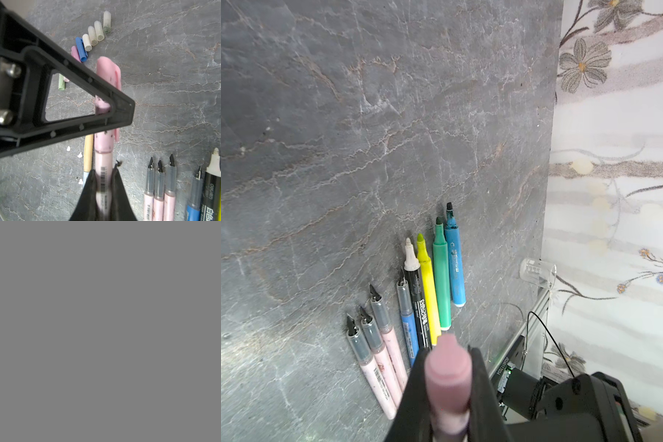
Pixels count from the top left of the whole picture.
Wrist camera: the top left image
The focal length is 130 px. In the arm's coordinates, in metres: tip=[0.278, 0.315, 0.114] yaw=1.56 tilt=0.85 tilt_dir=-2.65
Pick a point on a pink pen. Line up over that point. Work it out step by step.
Pink pen: at (103, 160)
Where the gripper would land: (136, 159)
Error right in the picture ≈ 0.009 m (measured in the arm's xy plane; from this camera angle, the point appears left of the landing spot)
Error up in the picture ≈ 0.013 m
Picture right, in the arm's axes = (cos(yaw), sin(yaw)) = (cos(1.56), sin(1.56)) = (0.011, 1.000)
Picture up, in the arm's axes = (-sin(yaw), cos(yaw)) = (-1.000, 0.011)
Move = error right × picture right + error up × picture up = 0.009 × (0.011, 1.000) + 0.013 × (-1.000, 0.011) = (-0.013, 0.009) m
Target = tip + move = (0.278, 0.315) + (-0.013, 0.009) = (0.265, 0.324) m
Distance to move = √((-0.013)² + 0.009²) = 0.016 m
Lined up before the move (within 0.02 m)? 0.016 < 0.02, so yes
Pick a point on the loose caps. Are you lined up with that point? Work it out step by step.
Loose caps: at (92, 38)
Where the gripper would land: (136, 159)
Error right in the picture ≈ -0.070 m
Error up in the picture ≈ 0.213 m
Picture right, in the arm's axes = (cos(yaw), sin(yaw)) = (cos(1.56), sin(1.56)) = (0.011, 1.000)
Picture up, in the arm's axes = (-sin(yaw), cos(yaw)) = (-1.000, 0.011)
Move = error right × picture right + error up × picture up = -0.070 × (0.011, 1.000) + 0.213 × (-1.000, 0.011) = (-0.214, -0.068) m
Target = tip + move = (0.278, 0.315) + (-0.214, -0.068) = (0.064, 0.247) m
Distance to move = √((-0.214)² + (-0.068)²) = 0.225 m
Lined up (within 0.02 m)? 0.225 ≥ 0.02, so no
